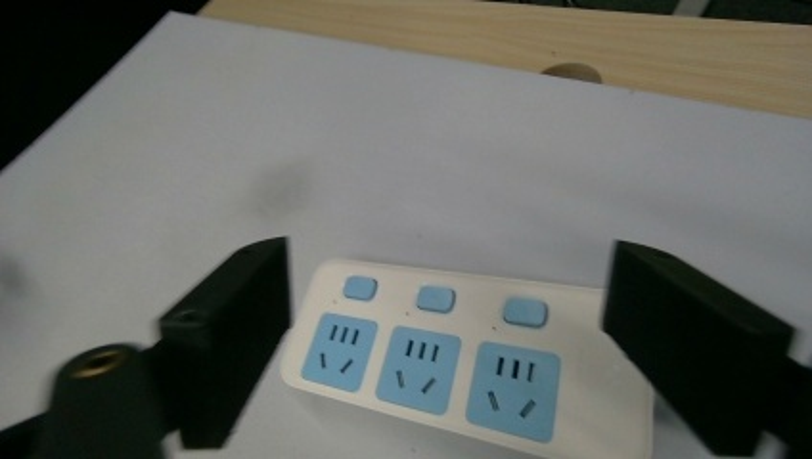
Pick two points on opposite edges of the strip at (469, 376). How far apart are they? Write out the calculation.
Physical size ≈ 6.7 cm
Opposite edges: (463, 432), (482, 276)
Size in pixels = √((482 − 463)² + (432 − 276)²) = 157 px
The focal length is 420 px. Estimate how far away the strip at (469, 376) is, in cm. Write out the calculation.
Depth = focal length × physical size ÷ size in pixels = 420 × 6.7 ÷ 157 = 17.9 cm
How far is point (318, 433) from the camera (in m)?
0.215
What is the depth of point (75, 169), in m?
0.442
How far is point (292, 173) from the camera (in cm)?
32.1
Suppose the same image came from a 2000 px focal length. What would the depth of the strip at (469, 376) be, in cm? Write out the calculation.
Depth = focal length × physical size ÷ size in pixels = 2000 × 6.7 ÷ 157 = 85.4 cm
